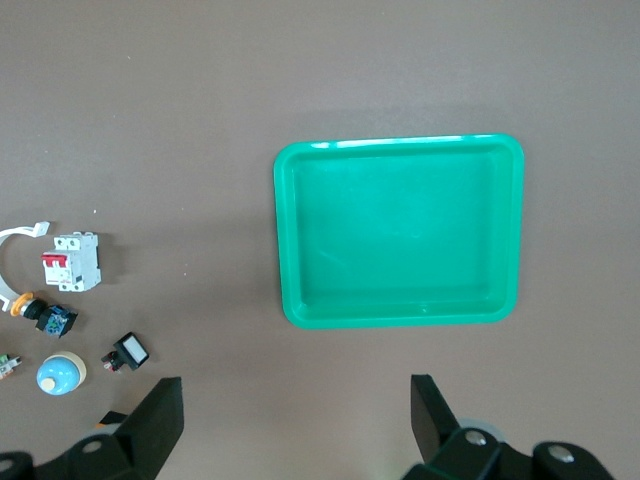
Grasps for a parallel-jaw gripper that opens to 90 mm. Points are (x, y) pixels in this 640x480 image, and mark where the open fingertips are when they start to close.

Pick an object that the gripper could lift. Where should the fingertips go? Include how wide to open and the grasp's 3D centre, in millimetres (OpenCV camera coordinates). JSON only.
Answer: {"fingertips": [[109, 331], [149, 372]], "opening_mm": 87, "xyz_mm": [-298, 171, 593]}

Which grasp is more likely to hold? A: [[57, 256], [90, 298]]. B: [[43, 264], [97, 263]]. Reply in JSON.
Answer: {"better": "B", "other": "finger_hits_object"}

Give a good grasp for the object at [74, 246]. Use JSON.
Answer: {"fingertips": [[42, 245], [100, 277]]}

